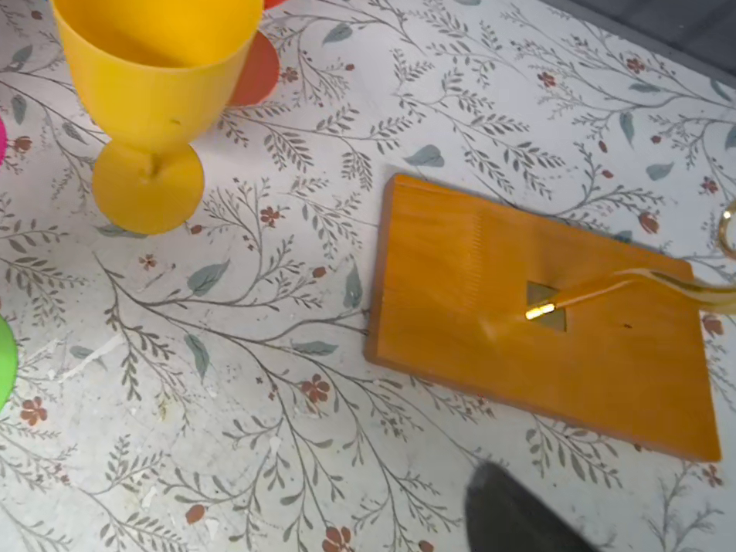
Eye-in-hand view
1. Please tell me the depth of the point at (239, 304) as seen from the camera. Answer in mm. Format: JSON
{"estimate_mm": 324}
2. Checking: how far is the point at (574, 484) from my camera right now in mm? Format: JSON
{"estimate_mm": 378}
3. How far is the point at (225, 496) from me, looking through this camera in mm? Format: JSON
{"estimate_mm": 292}
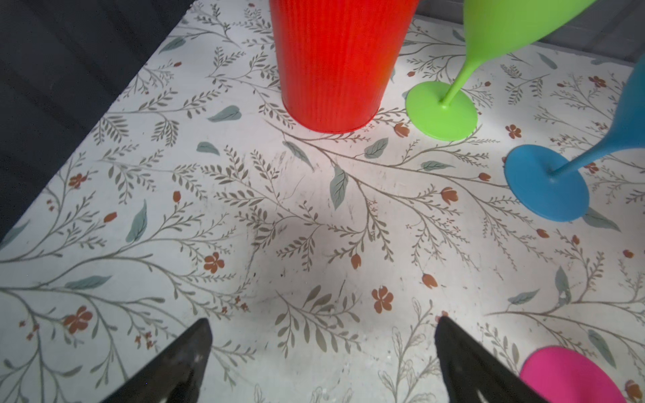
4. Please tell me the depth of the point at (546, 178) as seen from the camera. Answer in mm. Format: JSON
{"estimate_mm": 208}
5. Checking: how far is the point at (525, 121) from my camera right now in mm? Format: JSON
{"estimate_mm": 238}
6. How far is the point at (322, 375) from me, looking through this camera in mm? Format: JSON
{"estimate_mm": 147}
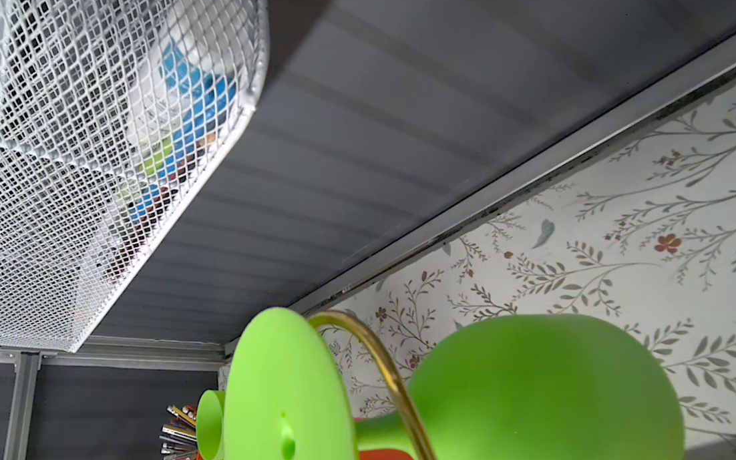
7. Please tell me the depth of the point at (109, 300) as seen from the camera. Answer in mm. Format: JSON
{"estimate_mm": 296}
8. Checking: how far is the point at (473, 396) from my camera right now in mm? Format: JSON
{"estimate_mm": 167}
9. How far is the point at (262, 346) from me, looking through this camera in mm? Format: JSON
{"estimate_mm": 141}
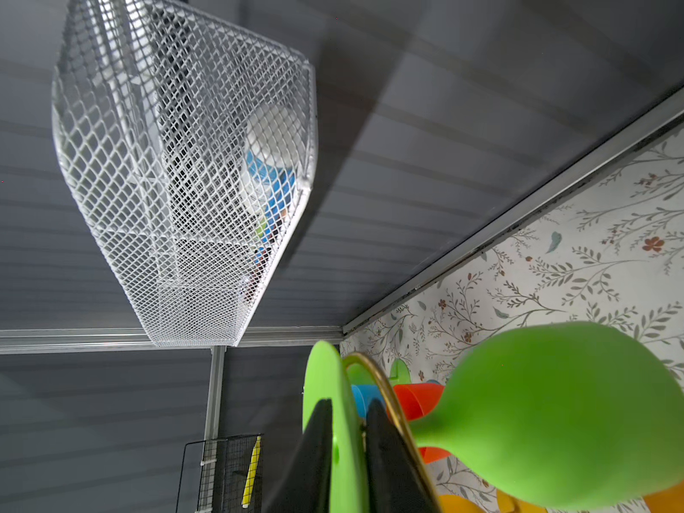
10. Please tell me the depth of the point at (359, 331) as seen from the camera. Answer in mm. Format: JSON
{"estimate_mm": 846}
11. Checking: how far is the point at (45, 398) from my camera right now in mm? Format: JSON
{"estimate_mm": 672}
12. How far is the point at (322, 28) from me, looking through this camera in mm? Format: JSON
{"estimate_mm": 203}
